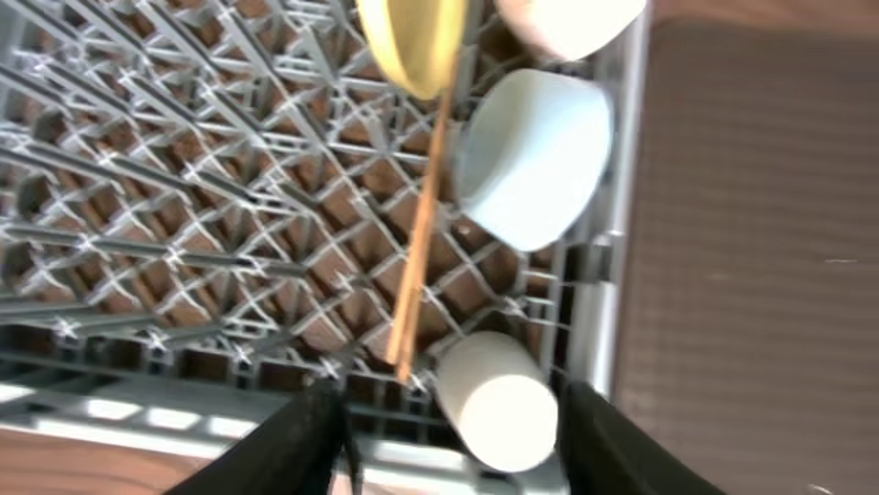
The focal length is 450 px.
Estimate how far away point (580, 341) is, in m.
0.292
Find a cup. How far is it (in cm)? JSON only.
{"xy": [497, 404], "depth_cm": 26.0}
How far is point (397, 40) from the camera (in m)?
0.253
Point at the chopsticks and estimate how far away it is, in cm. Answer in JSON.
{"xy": [419, 248], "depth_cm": 33.5}
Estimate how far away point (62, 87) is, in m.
0.357
